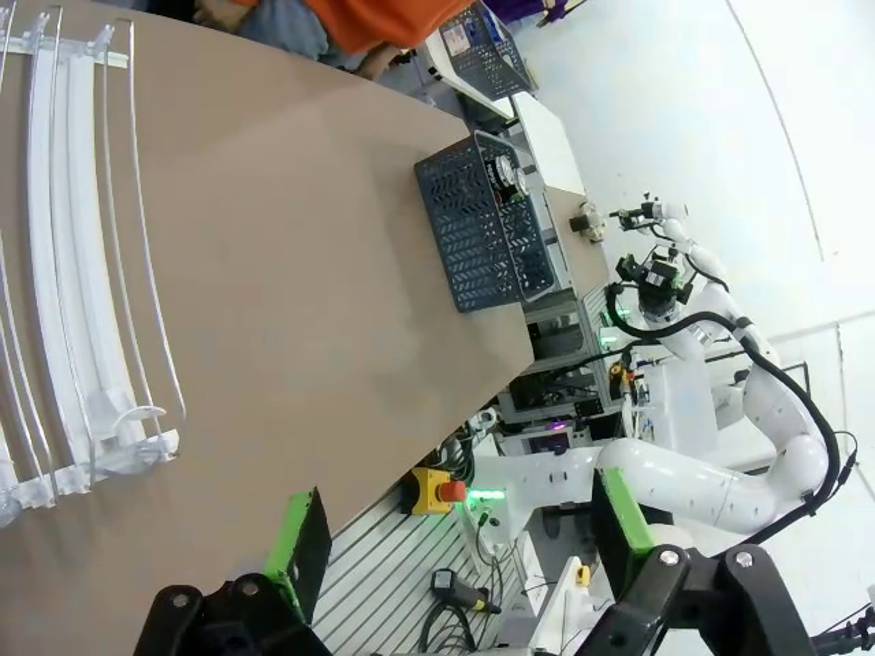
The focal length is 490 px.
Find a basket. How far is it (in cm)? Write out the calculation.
Position in the image: (490, 245)
Opposite edges: (459, 142), (508, 302)
Span in the image = √((508 - 459)² + (302 - 142)²) = 167 px
Actual span ≈ 28.5 cm
Distance from the camera = focal length · actual span / span in the image = 490 · 28.5 / 167 = 83.6 cm
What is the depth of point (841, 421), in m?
3.43
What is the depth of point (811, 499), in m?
0.69
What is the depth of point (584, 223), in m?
3.10
